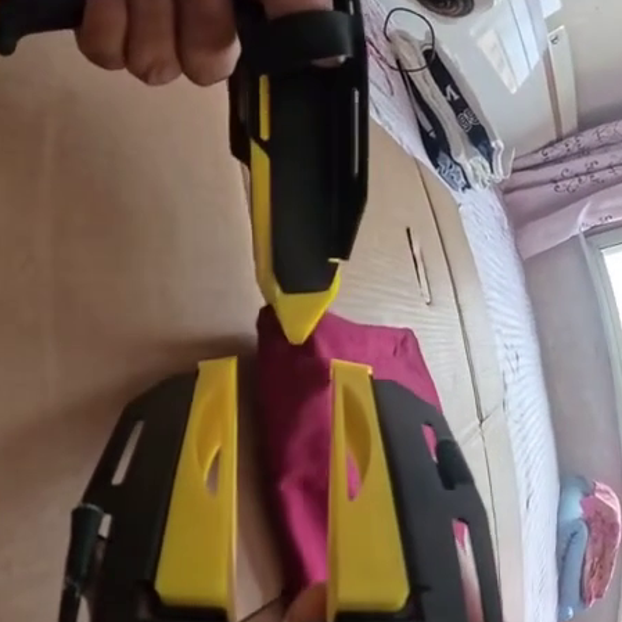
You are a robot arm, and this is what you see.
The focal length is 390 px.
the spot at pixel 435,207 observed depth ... 97.0 cm
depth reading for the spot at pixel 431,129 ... 119.6 cm
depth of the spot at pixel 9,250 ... 17.3 cm
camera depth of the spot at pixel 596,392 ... 275.9 cm
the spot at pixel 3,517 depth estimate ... 12.9 cm
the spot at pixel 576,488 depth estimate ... 263.0 cm
